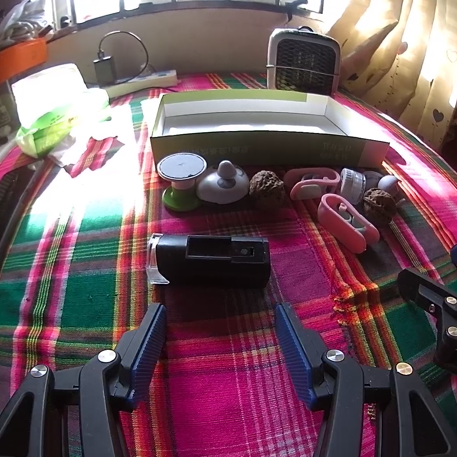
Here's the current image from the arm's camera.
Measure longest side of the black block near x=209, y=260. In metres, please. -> 0.065
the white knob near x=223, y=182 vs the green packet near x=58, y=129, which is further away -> green packet
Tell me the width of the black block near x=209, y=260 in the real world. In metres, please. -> 0.025
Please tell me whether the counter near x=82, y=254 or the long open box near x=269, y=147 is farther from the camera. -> long open box
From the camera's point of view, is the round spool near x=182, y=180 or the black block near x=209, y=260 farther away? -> round spool
